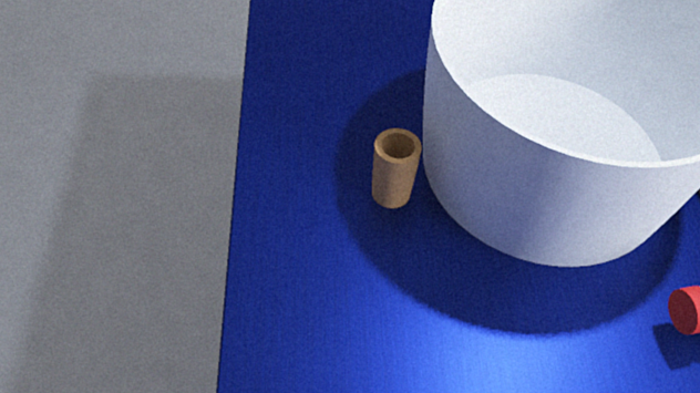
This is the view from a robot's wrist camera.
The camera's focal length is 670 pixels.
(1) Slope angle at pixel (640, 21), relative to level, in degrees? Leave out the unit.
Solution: 86
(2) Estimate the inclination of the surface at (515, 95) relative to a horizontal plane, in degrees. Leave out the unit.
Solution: 0
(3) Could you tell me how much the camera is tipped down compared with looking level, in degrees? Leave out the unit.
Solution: 52
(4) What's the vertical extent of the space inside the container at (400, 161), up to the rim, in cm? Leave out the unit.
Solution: 4.7
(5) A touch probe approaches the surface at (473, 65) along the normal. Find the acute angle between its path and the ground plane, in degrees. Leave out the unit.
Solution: 7
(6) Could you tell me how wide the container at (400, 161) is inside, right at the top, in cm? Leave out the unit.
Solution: 2.4
